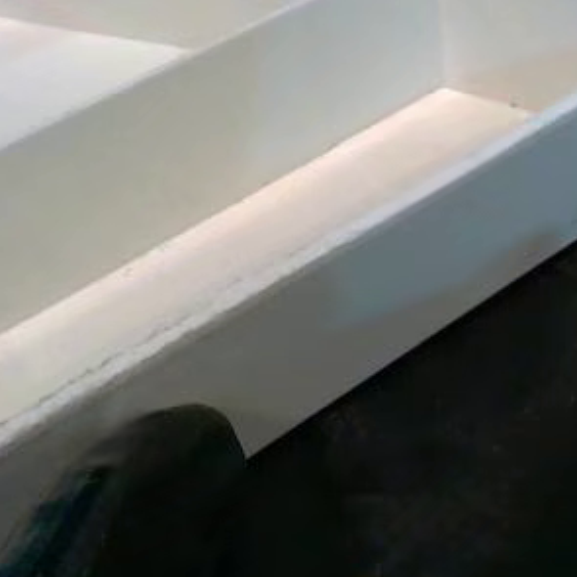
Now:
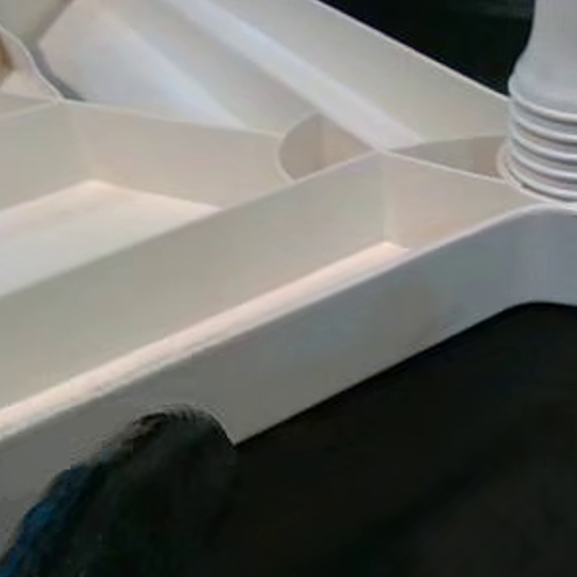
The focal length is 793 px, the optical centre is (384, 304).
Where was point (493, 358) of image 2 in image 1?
out of view
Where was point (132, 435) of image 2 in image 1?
on the gripper
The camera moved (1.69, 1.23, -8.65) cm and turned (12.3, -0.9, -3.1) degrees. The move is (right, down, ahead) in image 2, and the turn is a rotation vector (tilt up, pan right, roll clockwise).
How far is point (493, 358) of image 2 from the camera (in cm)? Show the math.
In image 1: out of view, so can't triangulate
Estimated depth ≈ 22.4 cm
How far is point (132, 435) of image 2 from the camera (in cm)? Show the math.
In image 1: it moves with the camera, so can't triangulate
Estimated depth ≈ 8.8 cm
